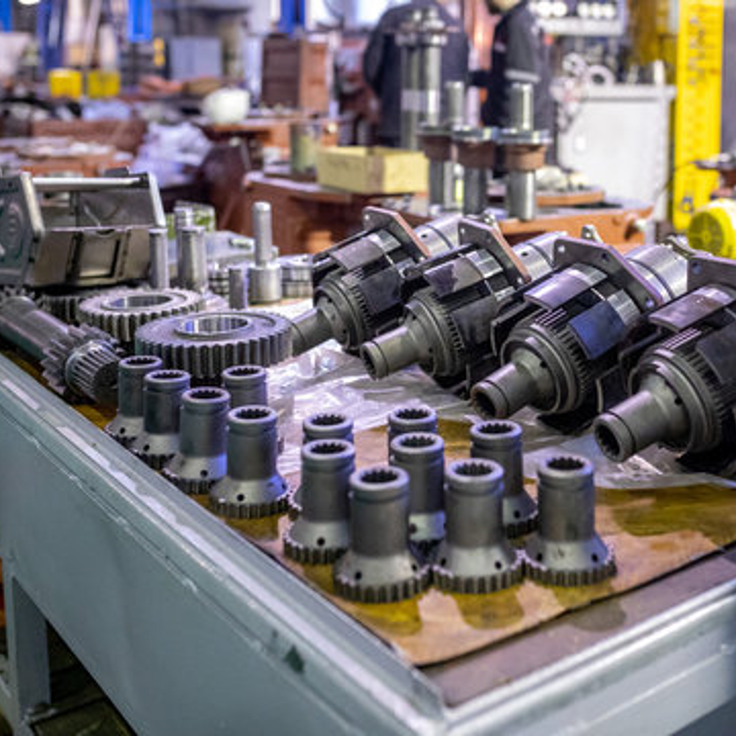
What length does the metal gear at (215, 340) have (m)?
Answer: around 0.22 m
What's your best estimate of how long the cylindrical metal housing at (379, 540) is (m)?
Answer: around 0.15 m
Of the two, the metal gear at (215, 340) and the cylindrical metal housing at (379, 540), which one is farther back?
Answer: the metal gear
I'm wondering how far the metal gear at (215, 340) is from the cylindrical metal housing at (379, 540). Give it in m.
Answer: around 0.68 m
